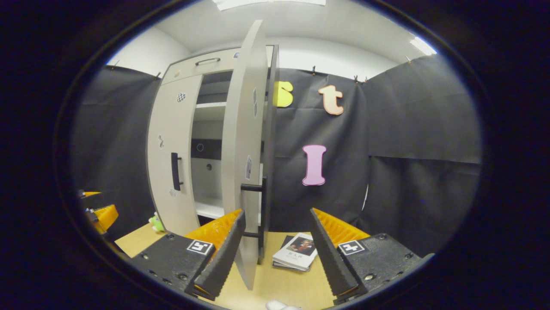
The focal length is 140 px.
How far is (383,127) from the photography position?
0.744m

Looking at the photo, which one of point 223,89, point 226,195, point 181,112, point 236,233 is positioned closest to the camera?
point 236,233

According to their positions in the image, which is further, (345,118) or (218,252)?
(345,118)

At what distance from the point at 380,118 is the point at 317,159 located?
2.021ft

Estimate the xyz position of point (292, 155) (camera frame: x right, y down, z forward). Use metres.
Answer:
(0.115, -0.021, 0.941)

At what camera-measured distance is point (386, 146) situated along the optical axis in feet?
2.411

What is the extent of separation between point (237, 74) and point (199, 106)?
34.7 centimetres

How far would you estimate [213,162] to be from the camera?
752mm

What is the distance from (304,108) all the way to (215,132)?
2.085 feet

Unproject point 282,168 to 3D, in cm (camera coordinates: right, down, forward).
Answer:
(4.4, 8.0, 94.7)

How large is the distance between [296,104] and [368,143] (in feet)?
2.165

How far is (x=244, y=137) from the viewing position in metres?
0.182

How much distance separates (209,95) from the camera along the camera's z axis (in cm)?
65.1

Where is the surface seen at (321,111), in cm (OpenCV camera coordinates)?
(33.4, -38.7, 92.1)

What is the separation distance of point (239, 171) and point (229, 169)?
0.025 meters

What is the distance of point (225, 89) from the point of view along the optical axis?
0.588 metres

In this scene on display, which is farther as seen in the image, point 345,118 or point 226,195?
point 345,118

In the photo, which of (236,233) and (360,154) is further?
(360,154)

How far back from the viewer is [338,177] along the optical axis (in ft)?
3.113

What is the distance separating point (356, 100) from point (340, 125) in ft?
1.111

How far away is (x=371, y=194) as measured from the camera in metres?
0.866

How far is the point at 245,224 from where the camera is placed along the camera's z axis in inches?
5.55

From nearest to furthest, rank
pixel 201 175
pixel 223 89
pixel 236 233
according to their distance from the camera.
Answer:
pixel 236 233, pixel 223 89, pixel 201 175
